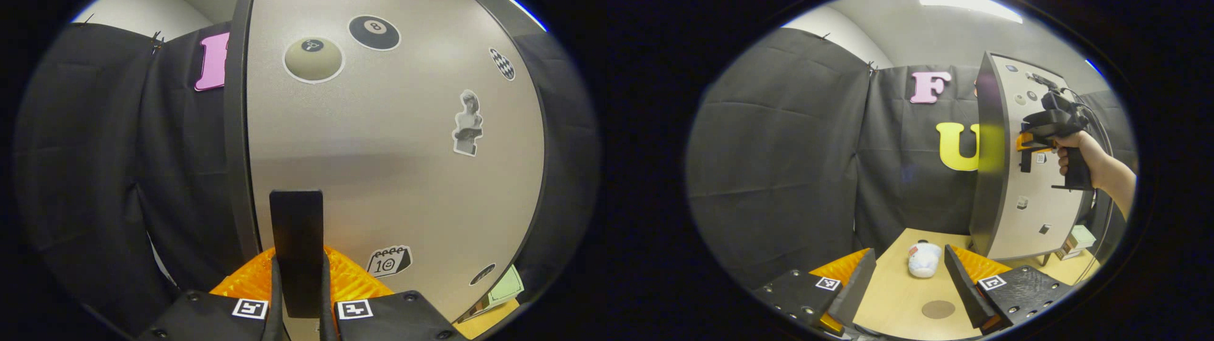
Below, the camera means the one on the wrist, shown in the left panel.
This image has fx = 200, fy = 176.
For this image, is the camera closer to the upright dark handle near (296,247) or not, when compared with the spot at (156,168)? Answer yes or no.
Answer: yes
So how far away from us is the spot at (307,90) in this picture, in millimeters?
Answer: 131 mm
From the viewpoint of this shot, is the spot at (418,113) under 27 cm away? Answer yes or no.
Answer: yes
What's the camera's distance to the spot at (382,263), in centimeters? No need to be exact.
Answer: 15 cm
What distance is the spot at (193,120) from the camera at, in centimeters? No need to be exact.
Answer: 77 cm
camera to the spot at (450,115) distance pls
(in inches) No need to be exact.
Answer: 5 in
